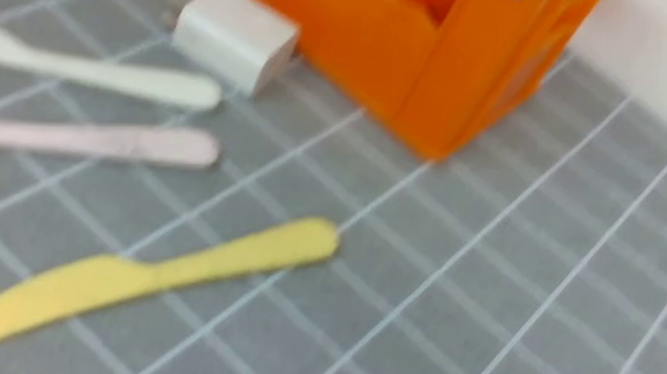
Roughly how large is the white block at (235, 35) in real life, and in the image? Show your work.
Actual span: about 6.1 cm
Edge pixels: (187, 5), (282, 66)
Span in the image = sqrt((282 - 187)^2 + (66 - 5)^2) = 113 px
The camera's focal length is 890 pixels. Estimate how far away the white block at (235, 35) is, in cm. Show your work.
Depth = focal length * actual span / span in the image = 890 * 6.1 / 113 = 48.0 cm
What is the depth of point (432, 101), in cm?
47.9
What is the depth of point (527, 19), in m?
0.427
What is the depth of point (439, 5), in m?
0.466
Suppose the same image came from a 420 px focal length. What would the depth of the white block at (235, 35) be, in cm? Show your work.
Depth = focal length * actual span / span in the image = 420 * 6.1 / 113 = 22.7 cm
